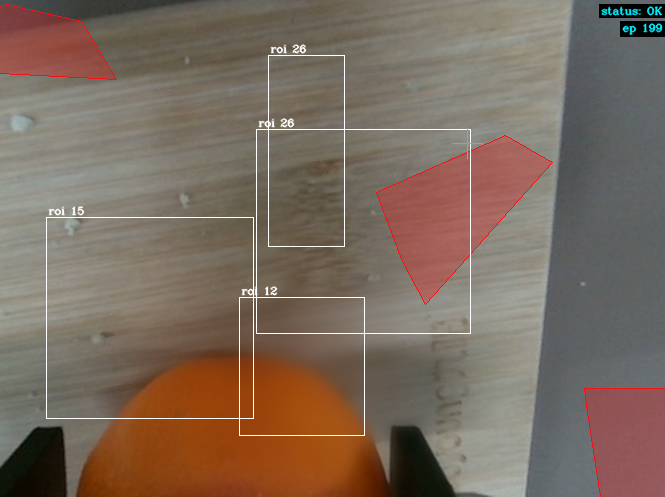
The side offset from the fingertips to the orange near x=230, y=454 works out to 0.4 centimeters right.
